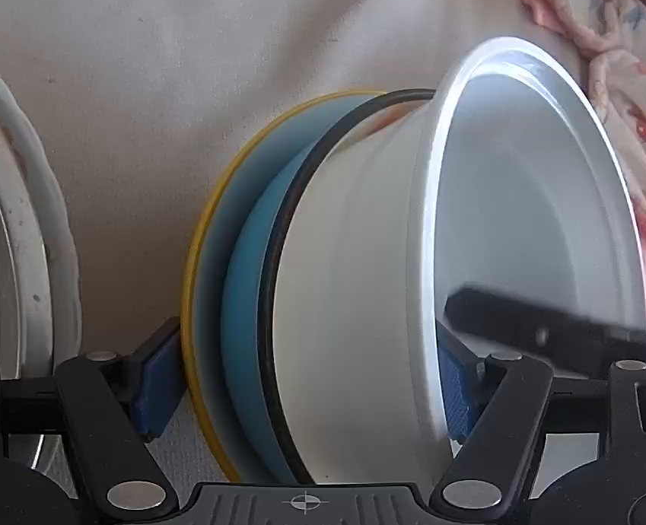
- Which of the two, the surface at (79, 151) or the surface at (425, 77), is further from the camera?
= surface at (425, 77)
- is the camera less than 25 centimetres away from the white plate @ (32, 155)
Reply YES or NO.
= YES
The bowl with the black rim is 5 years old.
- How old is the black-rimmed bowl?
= The black-rimmed bowl is 5 years old.
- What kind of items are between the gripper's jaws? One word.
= Bowls
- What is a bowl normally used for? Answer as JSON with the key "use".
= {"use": "holding food"}
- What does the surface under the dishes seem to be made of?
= Pale fabric
